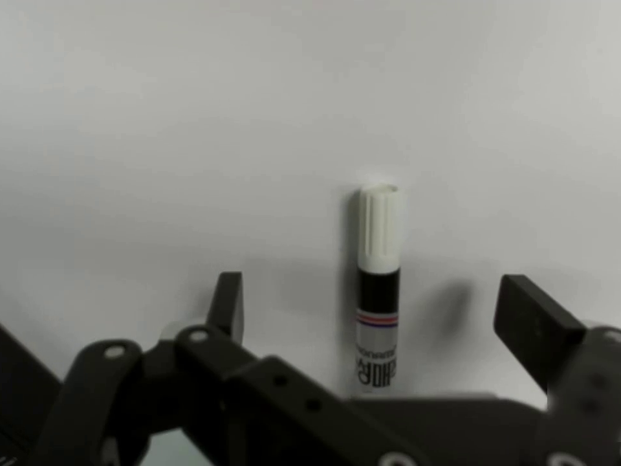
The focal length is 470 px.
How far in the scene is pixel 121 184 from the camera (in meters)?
0.17

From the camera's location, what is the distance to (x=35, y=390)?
18.6 cm

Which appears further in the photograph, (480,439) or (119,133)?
(119,133)

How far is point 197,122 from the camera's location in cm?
15.8

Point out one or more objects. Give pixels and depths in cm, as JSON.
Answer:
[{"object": "white cap", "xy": [380, 226], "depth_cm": 16.1}]

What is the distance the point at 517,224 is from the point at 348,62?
8.2 cm

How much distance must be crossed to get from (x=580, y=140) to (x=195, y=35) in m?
0.13

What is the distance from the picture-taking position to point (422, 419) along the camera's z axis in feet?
0.30

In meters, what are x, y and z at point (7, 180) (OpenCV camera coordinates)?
(-0.109, -0.019, 0.165)

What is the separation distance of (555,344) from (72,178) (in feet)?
0.53

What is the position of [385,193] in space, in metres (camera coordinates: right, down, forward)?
(0.025, -0.013, 0.159)

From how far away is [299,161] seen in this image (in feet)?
0.54

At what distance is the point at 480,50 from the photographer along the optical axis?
0.494 feet

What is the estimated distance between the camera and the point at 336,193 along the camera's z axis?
16.8 centimetres

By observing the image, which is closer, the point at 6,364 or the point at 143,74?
the point at 143,74

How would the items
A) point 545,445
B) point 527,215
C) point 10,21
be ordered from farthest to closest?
point 527,215 > point 10,21 > point 545,445

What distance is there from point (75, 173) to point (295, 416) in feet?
0.42

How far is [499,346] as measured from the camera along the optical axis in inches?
7.56
